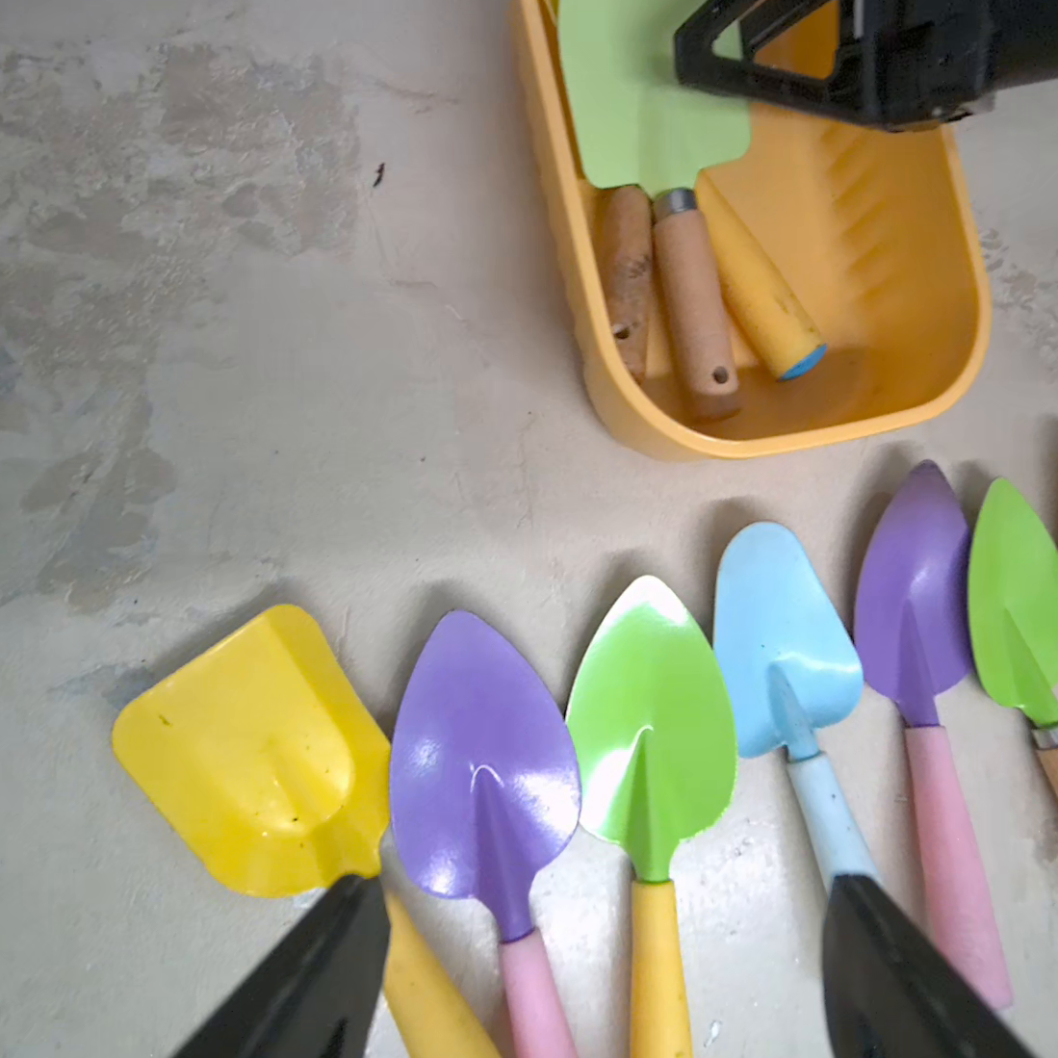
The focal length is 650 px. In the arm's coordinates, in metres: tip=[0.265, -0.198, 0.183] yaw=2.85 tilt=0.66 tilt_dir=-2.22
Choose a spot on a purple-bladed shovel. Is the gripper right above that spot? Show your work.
Purple-bladed shovel: pixel (481, 763)
Going straight down, the gripper lands at: (499, 746)
Error right in the image ≈ -0.007 m
Error up in the image ≈ -0.005 m
Image right, in the arm's axes = (cos(yaw), sin(yaw)) = (cos(2.85), sin(2.85)) = (-0.958, 0.287)
Image up, in the arm's axes = (-sin(yaw), cos(yaw)) = (-0.287, -0.958)
Move = error right · image right + error up · image up = -0.007 · (-0.958, 0.287) + (-0.005) · (-0.287, -0.958) = (0.008, 0.003) m
Target = tip + move = (0.265, -0.198) + (0.008, 0.003) = (0.273, -0.195) m
Distance to move = √(0.008² + 0.003²) = 0.009 m
Lined up (within 0.02 m)? 0.009 < 0.02, so yes
